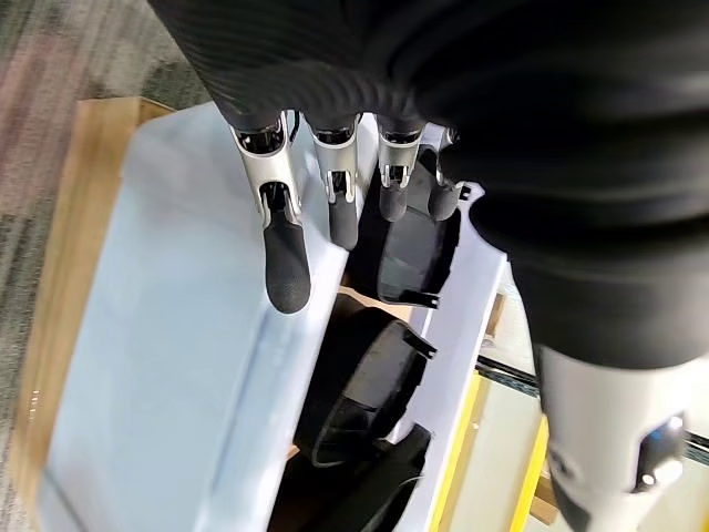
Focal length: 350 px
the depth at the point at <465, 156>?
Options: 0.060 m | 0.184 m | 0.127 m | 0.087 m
0.060 m
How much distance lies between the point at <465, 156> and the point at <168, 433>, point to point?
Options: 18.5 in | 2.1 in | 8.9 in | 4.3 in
8.9 in
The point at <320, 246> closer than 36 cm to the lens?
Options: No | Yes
Yes
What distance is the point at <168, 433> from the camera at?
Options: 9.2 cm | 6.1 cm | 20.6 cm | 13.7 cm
20.6 cm
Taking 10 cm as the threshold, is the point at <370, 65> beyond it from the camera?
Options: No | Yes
No
